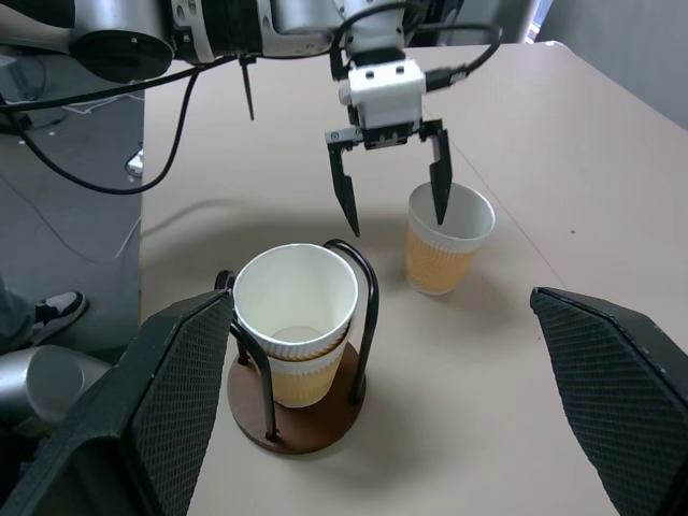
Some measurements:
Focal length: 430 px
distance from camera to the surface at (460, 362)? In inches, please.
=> 13.8
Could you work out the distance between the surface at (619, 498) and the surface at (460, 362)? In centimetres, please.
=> 28.4
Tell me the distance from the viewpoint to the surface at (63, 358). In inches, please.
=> 18.0
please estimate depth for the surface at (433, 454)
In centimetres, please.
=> 30.1
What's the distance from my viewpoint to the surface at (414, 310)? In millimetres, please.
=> 379
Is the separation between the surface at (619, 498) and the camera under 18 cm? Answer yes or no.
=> Yes
